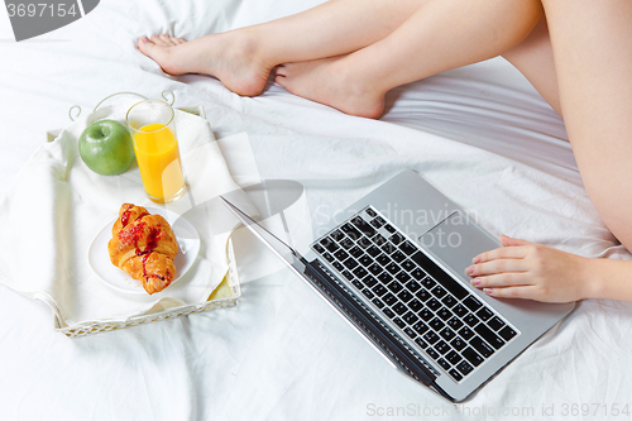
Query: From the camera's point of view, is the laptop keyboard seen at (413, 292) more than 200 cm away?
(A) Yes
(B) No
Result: B
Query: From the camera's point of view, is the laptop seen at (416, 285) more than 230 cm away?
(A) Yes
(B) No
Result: B
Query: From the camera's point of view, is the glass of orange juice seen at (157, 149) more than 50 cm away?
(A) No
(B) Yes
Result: B
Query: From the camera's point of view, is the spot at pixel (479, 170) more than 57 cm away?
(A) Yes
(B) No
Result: A
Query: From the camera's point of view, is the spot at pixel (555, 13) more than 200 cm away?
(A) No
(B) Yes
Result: A
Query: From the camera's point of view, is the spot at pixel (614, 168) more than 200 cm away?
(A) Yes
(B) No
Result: B
